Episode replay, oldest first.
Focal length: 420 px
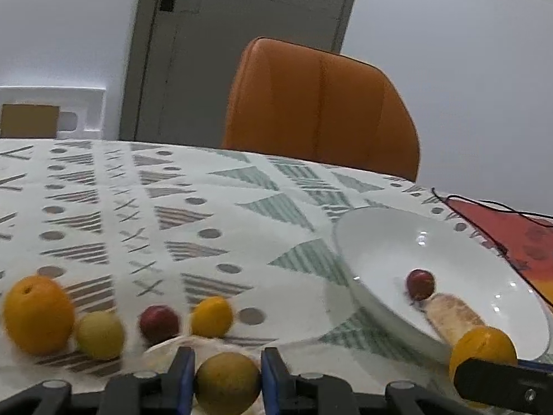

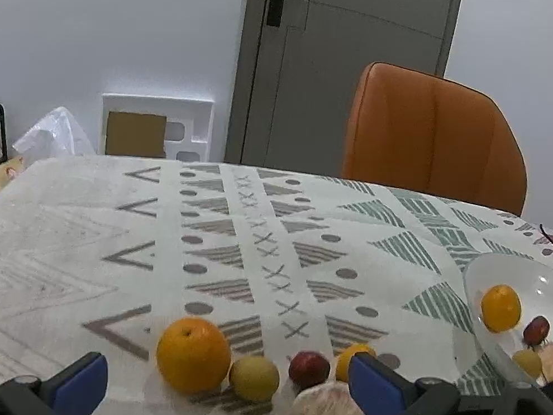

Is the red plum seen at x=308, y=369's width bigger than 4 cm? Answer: no
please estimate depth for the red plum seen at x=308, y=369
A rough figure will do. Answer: 23 cm
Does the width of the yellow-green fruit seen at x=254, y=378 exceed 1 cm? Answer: yes
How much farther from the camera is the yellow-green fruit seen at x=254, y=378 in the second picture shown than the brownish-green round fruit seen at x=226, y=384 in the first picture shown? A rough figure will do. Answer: 9 cm
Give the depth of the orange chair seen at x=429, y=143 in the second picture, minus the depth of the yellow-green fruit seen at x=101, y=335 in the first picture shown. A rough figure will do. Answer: 56 cm
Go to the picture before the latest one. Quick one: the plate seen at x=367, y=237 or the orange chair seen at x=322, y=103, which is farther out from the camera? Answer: the orange chair
